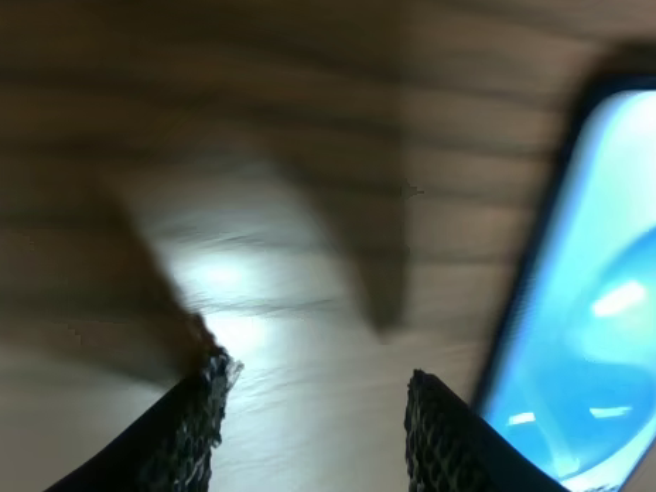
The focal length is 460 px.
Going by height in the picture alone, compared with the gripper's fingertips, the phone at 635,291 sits higher.
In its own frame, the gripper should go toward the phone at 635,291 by 0.078 m right and 0.013 m up.
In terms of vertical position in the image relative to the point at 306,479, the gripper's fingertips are further up.
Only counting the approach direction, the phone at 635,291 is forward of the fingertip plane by 0.022 m.
